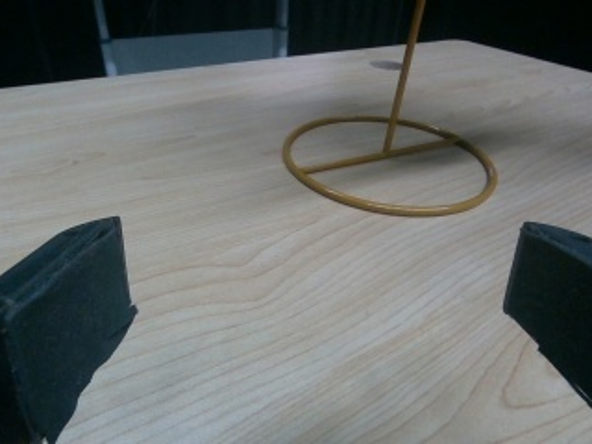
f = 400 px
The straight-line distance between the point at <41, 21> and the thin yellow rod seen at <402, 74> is 163.6 cm.
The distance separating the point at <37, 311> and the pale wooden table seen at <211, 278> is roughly 13.8 cm.
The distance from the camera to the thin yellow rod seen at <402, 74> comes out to 27.9 cm.
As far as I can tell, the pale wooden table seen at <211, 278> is 19.7 cm from the camera.
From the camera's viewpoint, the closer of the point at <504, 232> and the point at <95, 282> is the point at <95, 282>.
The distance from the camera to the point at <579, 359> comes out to 7.4 cm.
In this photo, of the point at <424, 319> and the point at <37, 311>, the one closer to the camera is the point at <37, 311>.
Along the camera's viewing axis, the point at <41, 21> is 141.2 cm out.
